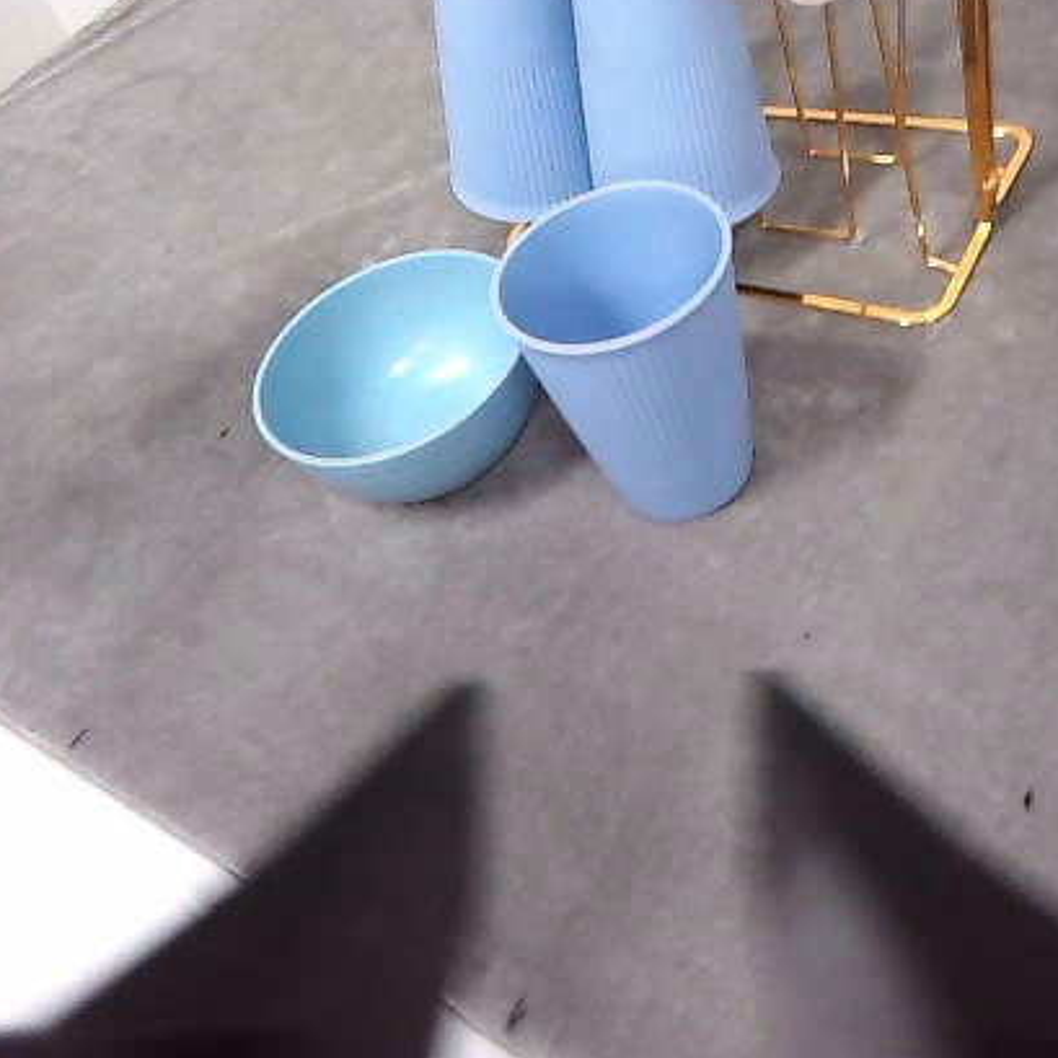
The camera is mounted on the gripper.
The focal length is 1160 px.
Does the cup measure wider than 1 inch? yes
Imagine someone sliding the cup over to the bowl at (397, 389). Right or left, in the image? left
